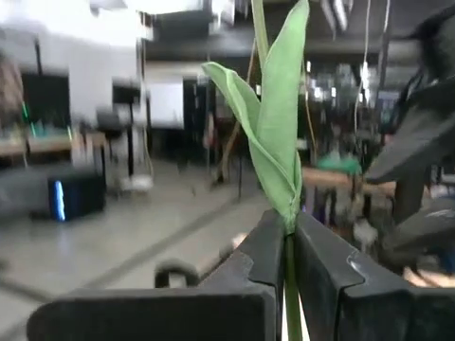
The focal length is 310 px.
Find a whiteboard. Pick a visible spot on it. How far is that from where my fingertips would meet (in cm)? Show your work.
Where the fingertips would meet: pixel (288, 227), depth ≈ 11.0 cm
Whiteboard: pixel (165, 90), depth ≈ 526.7 cm
Forward = object depth − fingertip depth = 526.7 − 11.0 = 515.7 cm
Right of the fingertips ≈ -163.6 cm
Down from the fingertips ≈ -144.6 cm
Total distance = √(forward² + right² + down²) = √(515.7² + (-163.6)² + (-144.6)²) = 560.0 cm
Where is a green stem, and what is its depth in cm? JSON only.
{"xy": [291, 302], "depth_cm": 9.6}
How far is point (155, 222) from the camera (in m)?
3.253
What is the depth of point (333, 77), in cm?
446.6
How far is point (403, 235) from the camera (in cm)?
16.5
